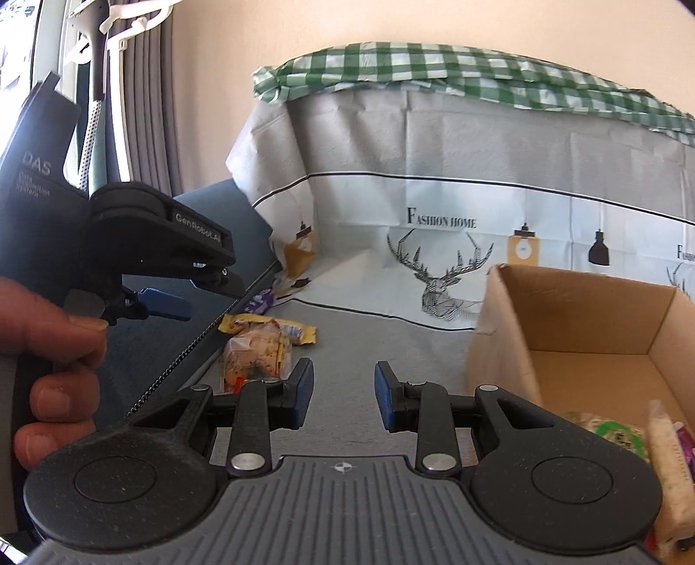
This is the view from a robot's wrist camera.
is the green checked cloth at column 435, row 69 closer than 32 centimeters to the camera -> no
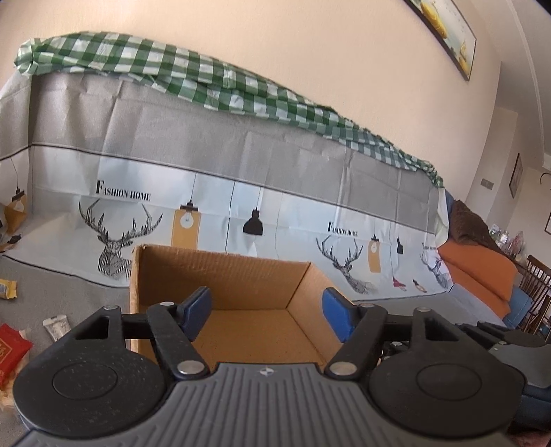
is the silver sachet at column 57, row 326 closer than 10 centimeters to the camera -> no
